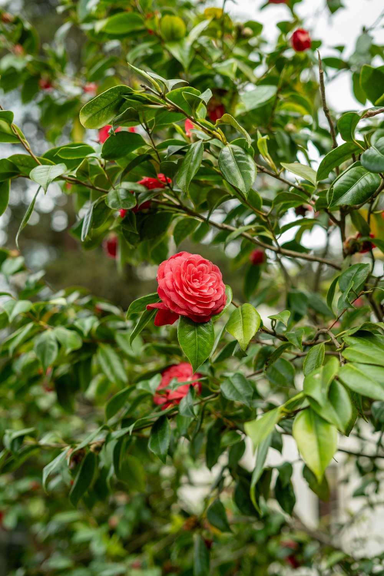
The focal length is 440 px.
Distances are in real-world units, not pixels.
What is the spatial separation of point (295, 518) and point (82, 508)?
4.34 feet

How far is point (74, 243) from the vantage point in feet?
15.9

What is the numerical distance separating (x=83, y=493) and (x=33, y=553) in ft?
6.16

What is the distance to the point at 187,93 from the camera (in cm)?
55

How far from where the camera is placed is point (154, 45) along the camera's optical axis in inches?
40.3

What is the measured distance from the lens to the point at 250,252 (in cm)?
97

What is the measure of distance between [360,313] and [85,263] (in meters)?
3.82

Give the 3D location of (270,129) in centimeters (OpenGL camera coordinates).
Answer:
(18, 36, -101)

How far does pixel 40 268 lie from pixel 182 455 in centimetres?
292

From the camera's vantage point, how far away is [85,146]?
2.19ft

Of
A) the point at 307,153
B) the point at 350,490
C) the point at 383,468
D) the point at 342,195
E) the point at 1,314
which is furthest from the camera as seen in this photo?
the point at 350,490

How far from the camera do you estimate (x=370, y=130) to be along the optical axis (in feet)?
2.91

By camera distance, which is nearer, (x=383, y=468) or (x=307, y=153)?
(x=307, y=153)

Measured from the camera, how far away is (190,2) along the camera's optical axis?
1.36m

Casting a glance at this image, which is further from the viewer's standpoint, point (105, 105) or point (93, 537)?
point (93, 537)

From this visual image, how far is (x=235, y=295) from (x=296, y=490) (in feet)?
5.57

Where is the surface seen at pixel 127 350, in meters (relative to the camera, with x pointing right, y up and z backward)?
(-0.15, -0.14, -1.00)

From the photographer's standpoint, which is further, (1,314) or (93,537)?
(93,537)

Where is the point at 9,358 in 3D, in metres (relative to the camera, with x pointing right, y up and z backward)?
(-0.44, -0.17, -1.06)

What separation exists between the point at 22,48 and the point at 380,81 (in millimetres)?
1083

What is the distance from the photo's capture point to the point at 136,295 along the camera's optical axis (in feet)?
13.9

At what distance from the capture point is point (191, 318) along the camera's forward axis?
0.55 m

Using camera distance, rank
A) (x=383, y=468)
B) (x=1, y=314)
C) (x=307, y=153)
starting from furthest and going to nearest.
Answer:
1. (x=383, y=468)
2. (x=1, y=314)
3. (x=307, y=153)
